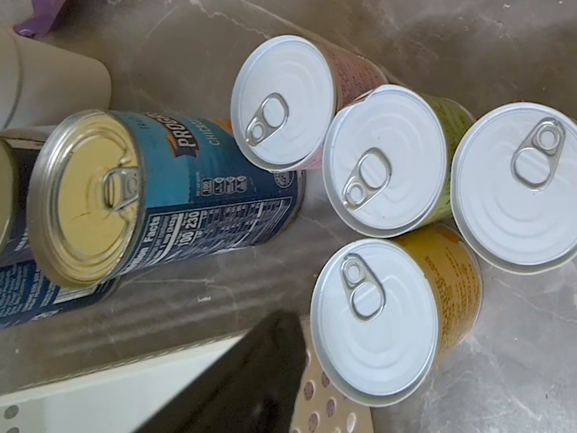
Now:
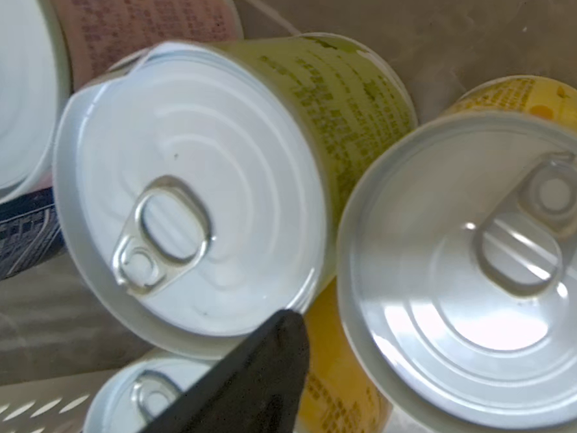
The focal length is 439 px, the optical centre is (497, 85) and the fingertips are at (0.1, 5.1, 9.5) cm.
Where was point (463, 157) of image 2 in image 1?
[507, 124]
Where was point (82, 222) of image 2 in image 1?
[331, 173]
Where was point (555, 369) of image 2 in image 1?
[550, 228]
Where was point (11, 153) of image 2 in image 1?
[301, 144]
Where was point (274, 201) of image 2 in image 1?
[422, 156]
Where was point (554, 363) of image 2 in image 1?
[549, 225]
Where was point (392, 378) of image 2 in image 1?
[473, 240]
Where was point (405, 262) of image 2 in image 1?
[480, 177]
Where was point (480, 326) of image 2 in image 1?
[515, 207]
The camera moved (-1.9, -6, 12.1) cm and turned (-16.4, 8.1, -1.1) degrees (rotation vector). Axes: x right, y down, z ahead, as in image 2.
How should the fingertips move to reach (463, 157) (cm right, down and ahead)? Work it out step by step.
Same point in image 1: (507, 124)
Lens distortion: small
Corrected for the turn = (507, 124) rotated by (16.4, -8.1, 1.1) degrees = (444, -4)
Parallax in y = -4 - 157 = -161 px
Pixels from centre = -4 - 85 = -89 px
Depth = (focal length * move down - pixels from centre * move ahead) / parallax = (439 * (-6) - (-89) * 12.1) / (-161) = (-2634 - (-1076.9)) / (-161) = -1557.1 / (-161) = 9.7 cm
Right of the camera = (x - centre x) * depth / focal length = (463 - 497) * 9.7 / 439 = -0.8 cm
Down from the camera = (y - centre y) * depth / focal length = (157 - 85) * 9.7 / 439 = 1.6 cm
Offset = (right, down, depth) - fingertips = (-0.8, 1.6, 9.7) - (0.1, 5.1, 9.5) = (-0.9, -3.5, 0.2) cm
Would the fingertips close on that exact spot? no
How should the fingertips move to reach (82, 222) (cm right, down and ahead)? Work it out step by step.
Same point in image 1: (331, 173)
Lens distortion: small
Corrected for the turn = (331, 173) rotated by (16.4, -8.1, 1.1) degrees = (258, 43)
Parallax in y = 43 - 222 = -179 px
Pixels from centre = 43 - 85 = -42 px
Depth = (focal length * move down - pixels from centre * move ahead) / parallax = (439 * (-6) - (-42) * 12.1) / (-179) = (-2634 - (-508.2)) / (-179) = -2125.8 / (-179) = 11.9 cm
Right of the camera ~ -11.3 cm
Down from the camera ~ 3.5 cm
Offset = (right, down, depth) - fingertips = (-11.3, 3.5, 11.9) - (0.1, 5.1, 9.5) = (-11.4, -1.6, 2.4) cm
Would the fingertips close on that exact spot? no
